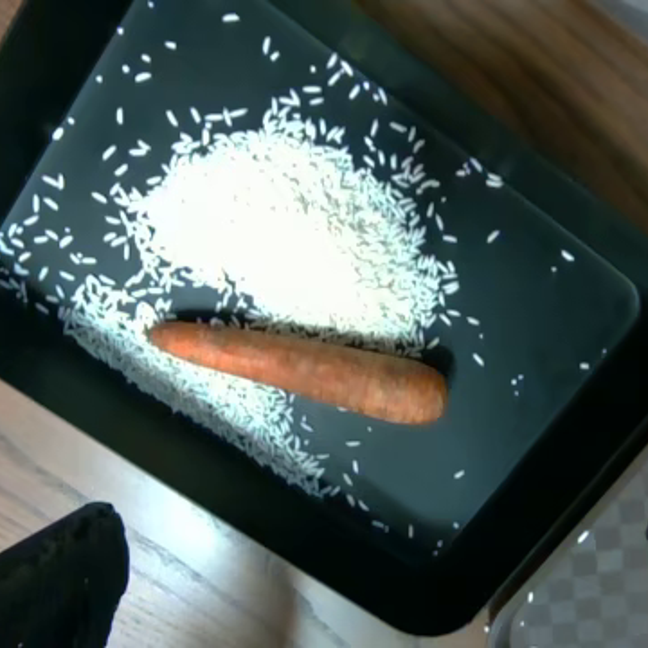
Input: how far from the carrot stick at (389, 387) are the gripper tips right now
Round it.
Output: 15 centimeters
Input: Tell me the along-axis distance from the gripper's tips to the black tray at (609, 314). Round it.
Output: 16 centimeters
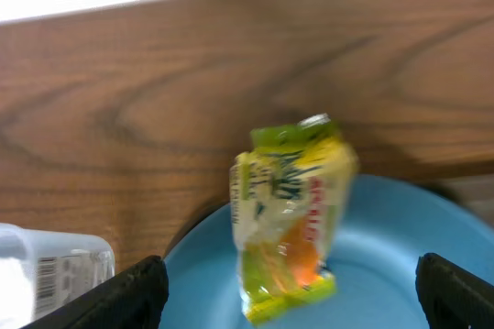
Input: how far from the blue plate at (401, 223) are the gripper tips right now
Round it.
Output: 9 centimeters
